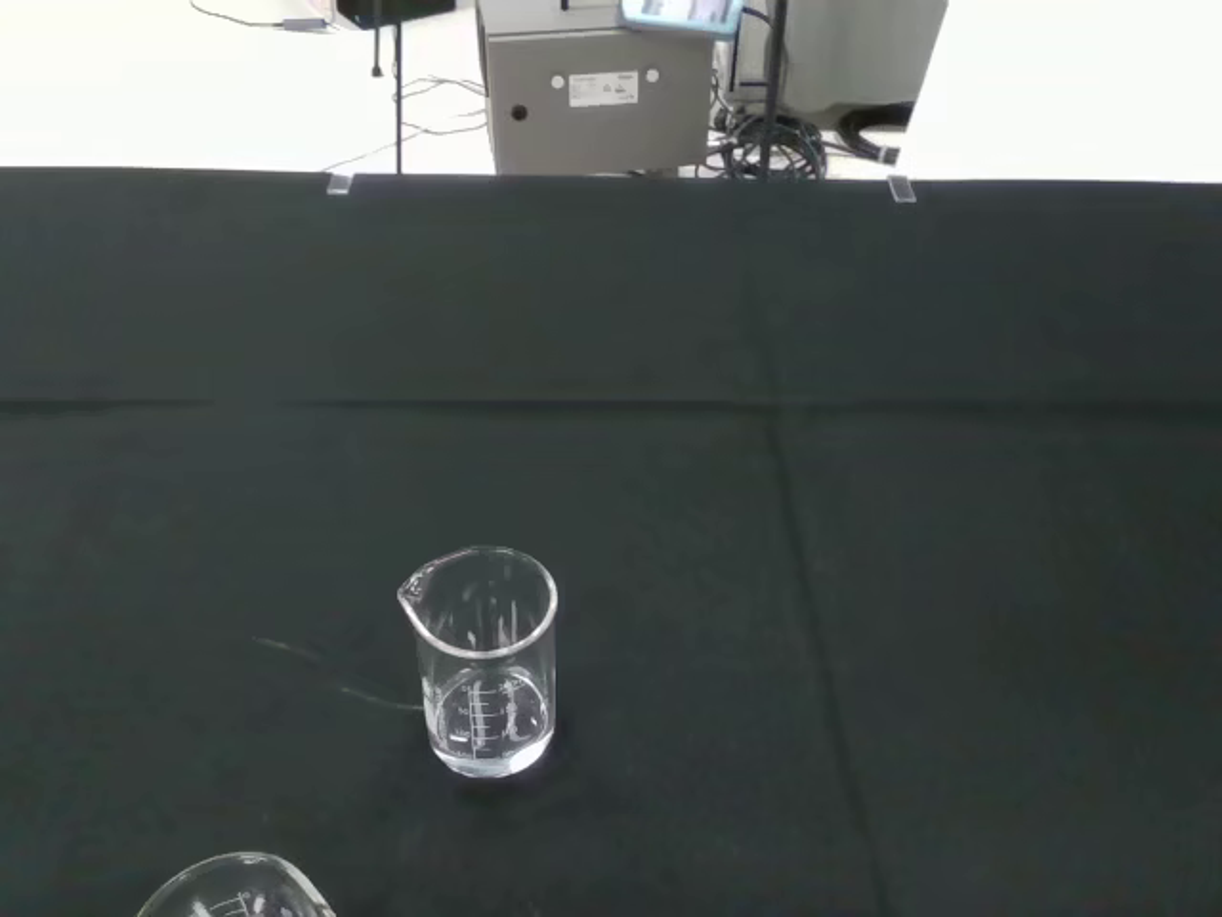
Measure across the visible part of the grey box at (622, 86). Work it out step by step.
Physical size ≈ 40.2 cm
Edge pixels: (487, 86), (709, 86)
Size in pixels = 709 - 487 = 222 px
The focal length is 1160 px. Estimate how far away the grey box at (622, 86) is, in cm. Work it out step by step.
Distance = focal length × physical size / size in pixels = 1160 × 40.2 / 222 = 210.1 cm
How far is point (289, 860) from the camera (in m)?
0.534
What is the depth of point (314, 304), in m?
0.872
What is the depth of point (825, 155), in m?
2.405
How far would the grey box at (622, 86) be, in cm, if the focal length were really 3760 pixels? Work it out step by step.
Distance = focal length × physical size / size in pixels = 3760 × 40.2 / 222 = 680.9 cm
